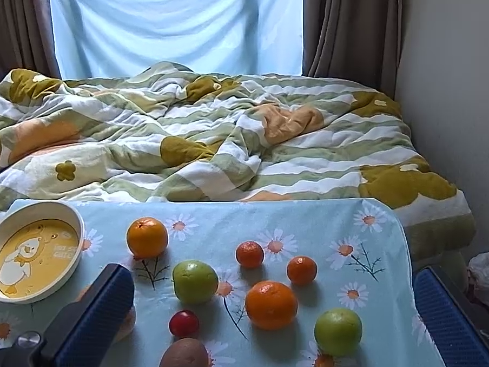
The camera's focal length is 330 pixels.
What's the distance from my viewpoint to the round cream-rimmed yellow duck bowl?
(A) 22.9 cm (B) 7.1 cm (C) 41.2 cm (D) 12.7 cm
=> C
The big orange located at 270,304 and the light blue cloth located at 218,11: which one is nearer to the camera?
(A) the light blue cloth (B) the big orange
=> B
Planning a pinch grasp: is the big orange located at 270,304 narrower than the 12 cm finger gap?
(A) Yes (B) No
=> A
